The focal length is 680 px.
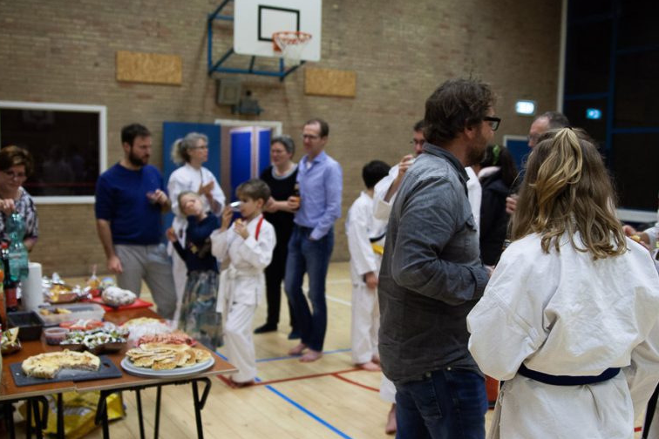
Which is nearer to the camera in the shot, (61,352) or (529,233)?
(529,233)

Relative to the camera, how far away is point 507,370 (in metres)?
1.71

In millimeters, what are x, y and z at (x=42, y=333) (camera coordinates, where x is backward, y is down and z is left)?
(-3118, 526, 1326)

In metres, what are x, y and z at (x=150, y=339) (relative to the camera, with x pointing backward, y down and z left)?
(-2.95, 0.53, 0.78)

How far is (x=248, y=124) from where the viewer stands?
10.5 m

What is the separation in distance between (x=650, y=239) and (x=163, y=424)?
2947 millimetres

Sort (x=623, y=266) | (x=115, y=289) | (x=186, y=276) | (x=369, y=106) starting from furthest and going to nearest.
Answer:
1. (x=369, y=106)
2. (x=186, y=276)
3. (x=115, y=289)
4. (x=623, y=266)

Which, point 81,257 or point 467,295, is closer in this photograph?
point 467,295

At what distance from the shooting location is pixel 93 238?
9573 mm

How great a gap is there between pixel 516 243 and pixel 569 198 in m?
0.18

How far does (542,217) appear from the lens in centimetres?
176

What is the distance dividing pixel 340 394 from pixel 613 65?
10.4 meters

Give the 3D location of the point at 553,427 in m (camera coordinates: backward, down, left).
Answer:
(-1.70, 0.53, -0.57)

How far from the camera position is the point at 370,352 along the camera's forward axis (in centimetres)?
533

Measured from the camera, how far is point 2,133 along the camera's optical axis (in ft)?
29.6

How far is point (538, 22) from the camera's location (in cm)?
1319

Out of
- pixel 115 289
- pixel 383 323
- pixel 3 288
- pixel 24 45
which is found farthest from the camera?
pixel 24 45

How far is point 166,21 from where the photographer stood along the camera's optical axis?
32.3ft

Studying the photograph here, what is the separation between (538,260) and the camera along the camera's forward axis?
1.69 meters

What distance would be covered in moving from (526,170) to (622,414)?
2.31 ft

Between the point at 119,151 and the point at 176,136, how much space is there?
32.1 inches

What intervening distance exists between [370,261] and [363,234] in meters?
0.20

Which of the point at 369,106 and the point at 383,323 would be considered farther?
the point at 369,106
